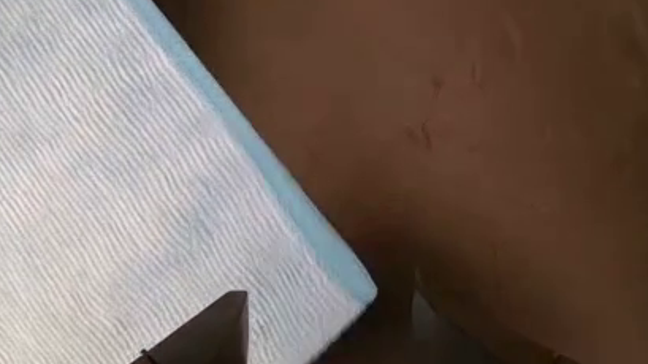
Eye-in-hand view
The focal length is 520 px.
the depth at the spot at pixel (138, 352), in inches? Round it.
around 5in
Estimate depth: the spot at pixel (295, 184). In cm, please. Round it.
around 14cm
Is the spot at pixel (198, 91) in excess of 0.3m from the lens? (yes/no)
no
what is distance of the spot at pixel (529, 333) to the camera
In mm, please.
around 136mm
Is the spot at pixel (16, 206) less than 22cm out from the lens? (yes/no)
yes
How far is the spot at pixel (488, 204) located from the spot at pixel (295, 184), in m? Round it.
around 0.05m
